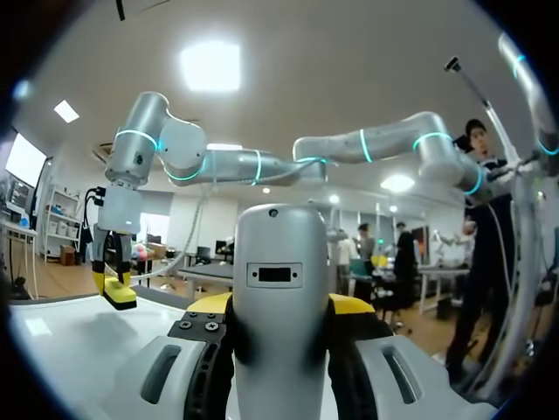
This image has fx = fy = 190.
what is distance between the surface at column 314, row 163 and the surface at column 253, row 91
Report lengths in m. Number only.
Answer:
1.8
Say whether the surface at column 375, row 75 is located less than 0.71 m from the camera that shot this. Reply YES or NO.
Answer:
NO
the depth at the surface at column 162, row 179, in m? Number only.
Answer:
3.9
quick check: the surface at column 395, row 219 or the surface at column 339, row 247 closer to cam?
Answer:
surface at column 339, row 247
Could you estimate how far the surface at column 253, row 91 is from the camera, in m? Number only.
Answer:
1.8
